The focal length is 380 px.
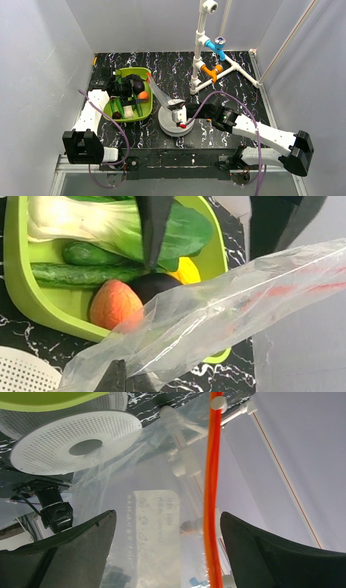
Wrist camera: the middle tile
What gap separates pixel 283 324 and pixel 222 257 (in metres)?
0.239

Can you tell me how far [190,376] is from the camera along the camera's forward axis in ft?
1.961

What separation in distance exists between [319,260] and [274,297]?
1.02 inches

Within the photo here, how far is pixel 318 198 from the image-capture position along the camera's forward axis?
0.291m

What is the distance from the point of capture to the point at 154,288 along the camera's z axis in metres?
0.485

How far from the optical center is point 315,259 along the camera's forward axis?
18.6cm

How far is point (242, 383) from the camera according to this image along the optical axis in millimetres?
716

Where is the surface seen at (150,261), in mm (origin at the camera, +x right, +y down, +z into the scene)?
(-16, -22, 273)

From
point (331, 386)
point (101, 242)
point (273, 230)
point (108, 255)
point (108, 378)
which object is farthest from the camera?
point (331, 386)

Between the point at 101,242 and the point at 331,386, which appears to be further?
the point at 331,386

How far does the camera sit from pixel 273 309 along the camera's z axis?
0.628 ft

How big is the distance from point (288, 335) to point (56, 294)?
0.493m

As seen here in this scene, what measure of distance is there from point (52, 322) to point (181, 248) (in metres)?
0.196

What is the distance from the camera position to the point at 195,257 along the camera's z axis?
2.095 feet

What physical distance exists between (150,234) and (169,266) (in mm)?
250

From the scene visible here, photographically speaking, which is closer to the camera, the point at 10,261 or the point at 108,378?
the point at 108,378

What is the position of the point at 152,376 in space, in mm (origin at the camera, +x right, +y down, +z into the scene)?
(-8, 30, 136)

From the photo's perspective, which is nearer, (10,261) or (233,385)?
(10,261)

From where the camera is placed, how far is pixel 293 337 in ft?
2.464

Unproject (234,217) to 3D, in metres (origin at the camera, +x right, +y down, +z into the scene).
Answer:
(0.137, -0.174, 0.903)

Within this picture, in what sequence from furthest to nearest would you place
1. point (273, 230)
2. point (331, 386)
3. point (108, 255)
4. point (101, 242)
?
point (331, 386) → point (108, 255) → point (101, 242) → point (273, 230)

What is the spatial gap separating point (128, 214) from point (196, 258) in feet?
0.696

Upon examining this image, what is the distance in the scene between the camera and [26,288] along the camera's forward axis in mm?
327
